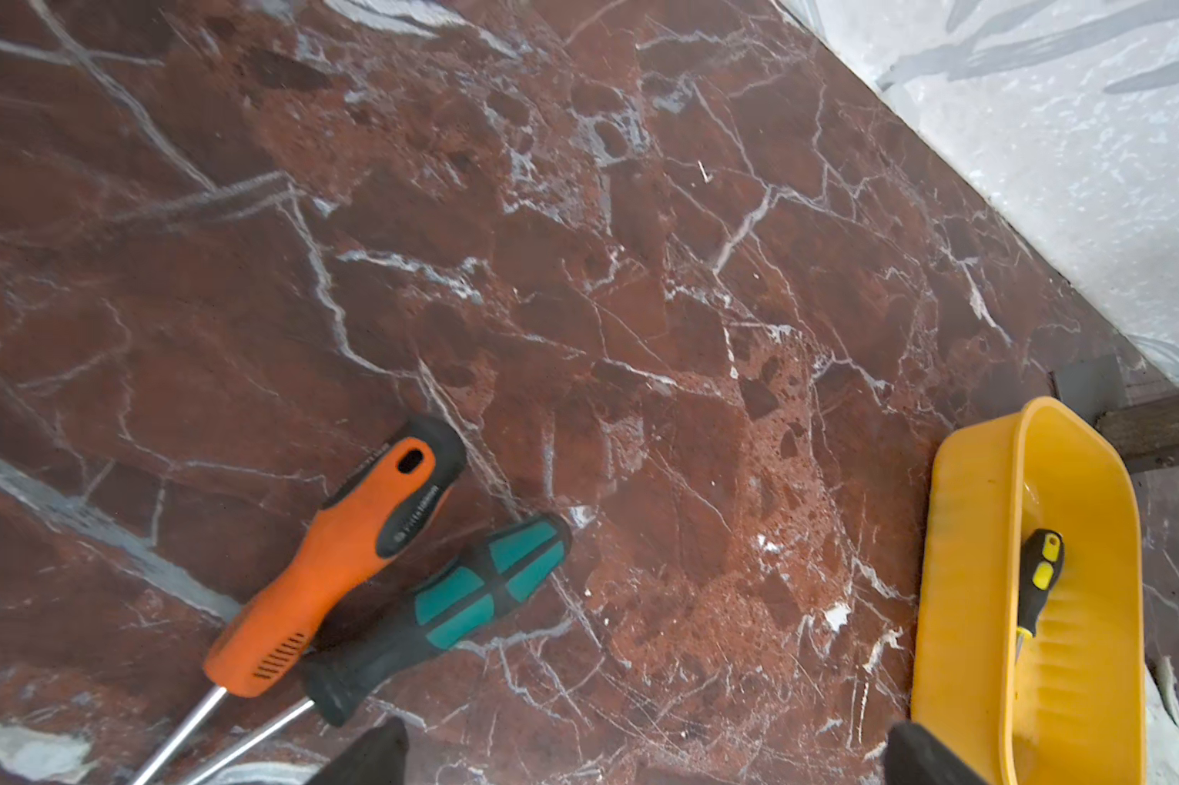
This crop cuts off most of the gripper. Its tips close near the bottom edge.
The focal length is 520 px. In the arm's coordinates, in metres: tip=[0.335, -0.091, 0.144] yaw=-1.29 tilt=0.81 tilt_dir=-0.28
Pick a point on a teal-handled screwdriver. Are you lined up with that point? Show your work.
Teal-handled screwdriver: pixel (498, 572)
Going straight down, the gripper lands at: (479, 650)
Error right in the image: about -0.002 m
Error up in the image: about 0.030 m
Image right, in the arm's axes = (cos(yaw), sin(yaw)) = (cos(-1.29), sin(-1.29)) = (0.277, -0.961)
Image up, in the arm's axes = (-sin(yaw), cos(yaw)) = (0.961, 0.277)
Move = error right * image right + error up * image up = -0.002 * (0.277, -0.961) + 0.030 * (0.961, 0.277) = (0.028, 0.010) m
New position = tip + move = (0.335, -0.091) + (0.028, 0.010) = (0.363, -0.081) m
Distance to move = sqrt(0.028^2 + 0.010^2) = 0.030 m
Lined up (within 0.02 m)? 0.030 >= 0.02, so no
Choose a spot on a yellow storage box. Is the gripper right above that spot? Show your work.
Yellow storage box: pixel (1042, 726)
Going straight down, the gripper lands at: (479, 650)
Error right in the image: about 0.404 m
Error up in the image: about -0.076 m
Image right, in the arm's axes = (cos(yaw), sin(yaw)) = (cos(-1.29), sin(-1.29)) = (0.277, -0.961)
Image up, in the arm's axes = (-sin(yaw), cos(yaw)) = (0.961, 0.277)
Move = error right * image right + error up * image up = 0.404 * (0.277, -0.961) + (-0.076) * (0.961, 0.277) = (0.039, -0.409) m
New position = tip + move = (0.335, -0.091) + (0.039, -0.409) = (0.374, -0.500) m
Distance to move = sqrt(0.039^2 + (-0.409)^2) = 0.411 m
Lined up (within 0.02 m)? 0.411 >= 0.02, so no
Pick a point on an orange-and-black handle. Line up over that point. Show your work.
Orange-and-black handle: pixel (380, 508)
Going straight down, the gripper lands at: (479, 650)
Error right in the image: about -0.042 m
Error up in the image: about 0.050 m
Image right, in the arm's axes = (cos(yaw), sin(yaw)) = (cos(-1.29), sin(-1.29)) = (0.277, -0.961)
Image up, in the arm's axes = (-sin(yaw), cos(yaw)) = (0.961, 0.277)
Move = error right * image right + error up * image up = -0.042 * (0.277, -0.961) + 0.050 * (0.961, 0.277) = (0.036, 0.054) m
New position = tip + move = (0.335, -0.091) + (0.036, 0.054) = (0.371, -0.037) m
Distance to move = sqrt(0.036^2 + 0.054^2) = 0.065 m
Lined up before the move (within 0.02 m)? 0.065 >= 0.02, so no
